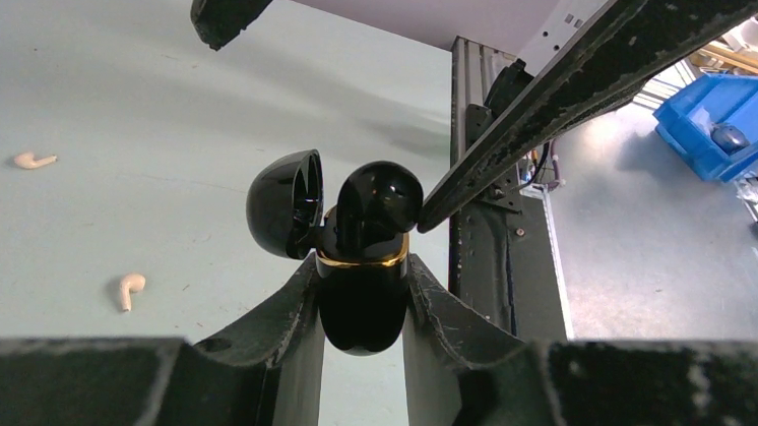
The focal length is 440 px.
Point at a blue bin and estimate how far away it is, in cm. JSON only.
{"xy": [725, 114], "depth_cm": 82.0}
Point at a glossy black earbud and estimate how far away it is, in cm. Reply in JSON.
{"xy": [378, 198], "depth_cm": 9.3}
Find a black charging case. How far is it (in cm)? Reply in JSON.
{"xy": [363, 308], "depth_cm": 10.2}
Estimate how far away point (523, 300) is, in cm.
46.2
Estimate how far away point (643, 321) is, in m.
0.488
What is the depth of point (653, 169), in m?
0.699
